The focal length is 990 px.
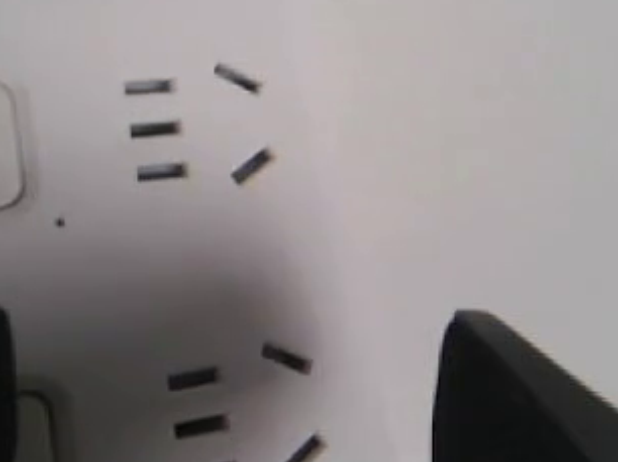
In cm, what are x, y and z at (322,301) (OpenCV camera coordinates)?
(0.2, 1.0, 14.3)

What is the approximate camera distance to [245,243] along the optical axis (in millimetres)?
138

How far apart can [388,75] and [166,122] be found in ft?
0.193

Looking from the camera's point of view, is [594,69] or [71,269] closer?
[71,269]

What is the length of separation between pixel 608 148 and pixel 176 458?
0.114 metres

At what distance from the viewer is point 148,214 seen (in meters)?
0.132

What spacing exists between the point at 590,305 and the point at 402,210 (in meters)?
0.043

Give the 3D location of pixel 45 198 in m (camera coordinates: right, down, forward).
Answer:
(-0.034, -0.004, 0.126)

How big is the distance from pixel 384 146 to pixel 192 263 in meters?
0.057

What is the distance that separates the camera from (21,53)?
0.415ft

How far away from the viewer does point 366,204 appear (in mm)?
176

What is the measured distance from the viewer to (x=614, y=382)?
19.7 centimetres

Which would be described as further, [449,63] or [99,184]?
[449,63]

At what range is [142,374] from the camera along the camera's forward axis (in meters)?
0.129

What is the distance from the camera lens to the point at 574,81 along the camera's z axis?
199mm

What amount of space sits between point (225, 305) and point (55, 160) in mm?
30

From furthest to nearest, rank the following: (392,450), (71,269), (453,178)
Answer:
(453,178), (392,450), (71,269)

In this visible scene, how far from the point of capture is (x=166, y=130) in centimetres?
13.5

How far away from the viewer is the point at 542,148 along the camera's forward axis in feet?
0.638

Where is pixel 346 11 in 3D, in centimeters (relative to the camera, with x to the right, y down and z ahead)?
(0.7, -4.0, 17.8)

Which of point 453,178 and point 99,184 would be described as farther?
point 453,178

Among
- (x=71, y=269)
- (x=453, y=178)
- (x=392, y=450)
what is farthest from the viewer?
(x=453, y=178)

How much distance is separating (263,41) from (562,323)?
85mm
